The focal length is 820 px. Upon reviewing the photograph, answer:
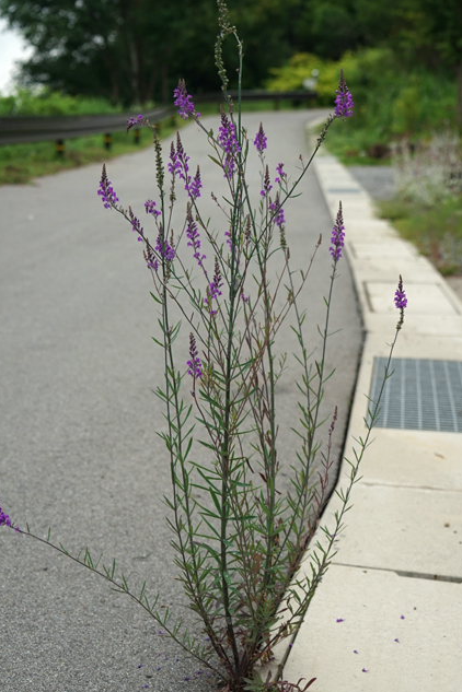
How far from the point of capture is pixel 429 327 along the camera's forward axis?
18.7ft

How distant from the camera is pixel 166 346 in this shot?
78.5 inches

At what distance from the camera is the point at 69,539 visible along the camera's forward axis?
3068mm

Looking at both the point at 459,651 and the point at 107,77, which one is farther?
the point at 107,77

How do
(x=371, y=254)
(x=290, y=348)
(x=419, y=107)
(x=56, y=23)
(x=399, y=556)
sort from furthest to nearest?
1. (x=56, y=23)
2. (x=419, y=107)
3. (x=371, y=254)
4. (x=290, y=348)
5. (x=399, y=556)

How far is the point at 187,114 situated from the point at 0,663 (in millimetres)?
1638

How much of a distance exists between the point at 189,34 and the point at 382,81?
15563 mm

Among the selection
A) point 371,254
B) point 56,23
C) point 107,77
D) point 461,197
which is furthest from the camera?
point 107,77

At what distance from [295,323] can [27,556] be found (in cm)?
323

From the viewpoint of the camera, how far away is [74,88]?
1585 inches

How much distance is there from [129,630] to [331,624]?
2.04ft

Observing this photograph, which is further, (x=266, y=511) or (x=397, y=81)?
(x=397, y=81)

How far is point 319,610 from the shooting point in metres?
2.62

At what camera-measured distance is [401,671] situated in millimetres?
2339

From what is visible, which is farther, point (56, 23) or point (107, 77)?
point (107, 77)

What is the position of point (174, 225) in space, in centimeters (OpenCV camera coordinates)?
(-60, -129, 873)

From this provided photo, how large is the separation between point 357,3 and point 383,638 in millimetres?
43397

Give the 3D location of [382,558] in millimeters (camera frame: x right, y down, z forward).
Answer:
(535, 747, 2915)

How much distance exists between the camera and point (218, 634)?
8.09ft

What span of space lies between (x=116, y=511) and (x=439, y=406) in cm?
192

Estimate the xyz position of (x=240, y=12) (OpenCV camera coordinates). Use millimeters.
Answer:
(463, -16546, 40039)

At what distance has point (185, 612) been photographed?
269 centimetres

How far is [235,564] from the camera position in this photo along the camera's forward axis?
3.12 m
